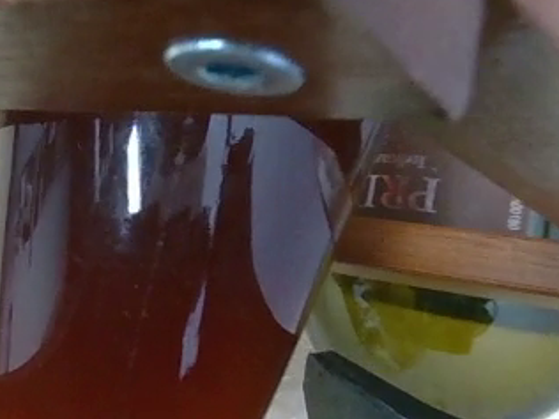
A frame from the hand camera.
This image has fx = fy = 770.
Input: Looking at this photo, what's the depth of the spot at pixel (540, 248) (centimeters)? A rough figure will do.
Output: 13
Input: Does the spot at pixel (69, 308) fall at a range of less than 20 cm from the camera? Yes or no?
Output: yes
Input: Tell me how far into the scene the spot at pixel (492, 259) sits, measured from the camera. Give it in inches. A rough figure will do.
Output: 5
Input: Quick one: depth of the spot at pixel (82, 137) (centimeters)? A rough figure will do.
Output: 9
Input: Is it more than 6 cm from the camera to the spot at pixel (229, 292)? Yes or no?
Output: yes
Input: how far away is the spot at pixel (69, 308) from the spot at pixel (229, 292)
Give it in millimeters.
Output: 21
